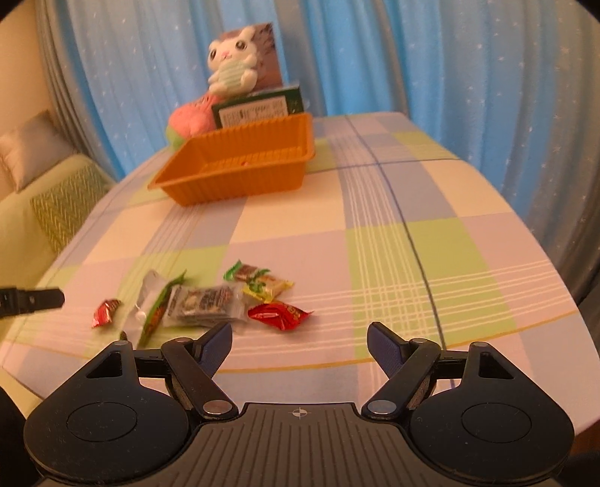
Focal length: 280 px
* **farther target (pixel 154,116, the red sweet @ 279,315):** pixel 154,116
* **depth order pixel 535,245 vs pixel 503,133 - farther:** pixel 503,133
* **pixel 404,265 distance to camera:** 0.28 m
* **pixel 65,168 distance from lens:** 1.05 m
